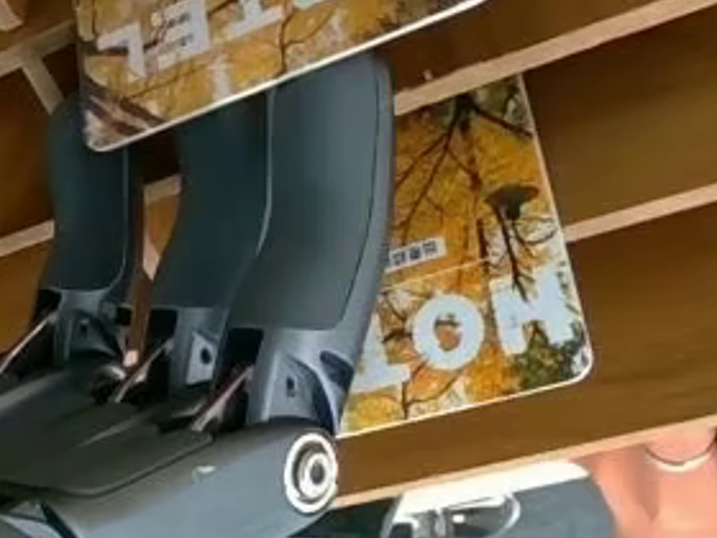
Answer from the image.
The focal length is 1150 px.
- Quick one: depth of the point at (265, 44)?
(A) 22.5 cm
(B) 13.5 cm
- B
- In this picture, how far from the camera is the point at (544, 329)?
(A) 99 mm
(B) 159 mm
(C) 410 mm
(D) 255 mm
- B
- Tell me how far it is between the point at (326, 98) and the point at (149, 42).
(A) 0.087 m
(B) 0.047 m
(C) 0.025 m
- C
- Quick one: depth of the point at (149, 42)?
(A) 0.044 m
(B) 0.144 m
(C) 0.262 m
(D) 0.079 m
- B
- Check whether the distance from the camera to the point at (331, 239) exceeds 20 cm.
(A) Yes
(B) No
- B
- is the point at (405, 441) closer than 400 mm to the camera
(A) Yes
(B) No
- A
